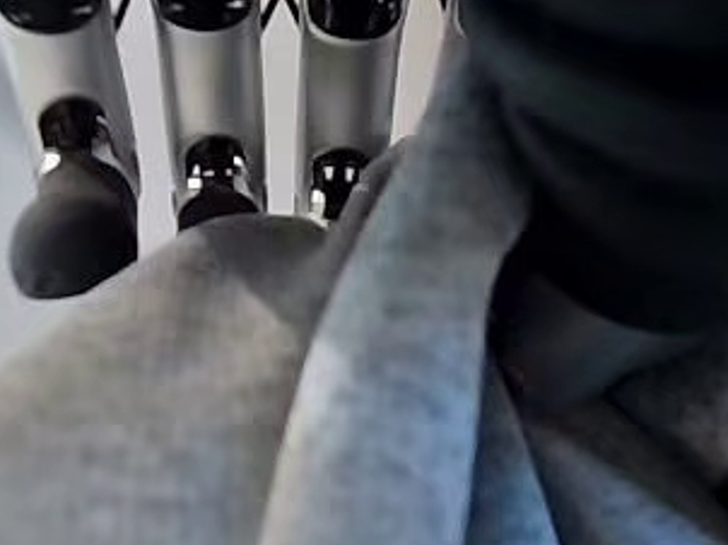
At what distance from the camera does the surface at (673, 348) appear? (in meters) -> About 0.085 m
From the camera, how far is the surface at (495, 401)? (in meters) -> About 0.080 m
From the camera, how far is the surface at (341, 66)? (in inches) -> About 5.2 in
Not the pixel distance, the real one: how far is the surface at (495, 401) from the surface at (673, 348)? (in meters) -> About 0.020 m
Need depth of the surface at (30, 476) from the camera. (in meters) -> About 0.061 m
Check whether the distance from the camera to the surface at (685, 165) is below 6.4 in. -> Yes
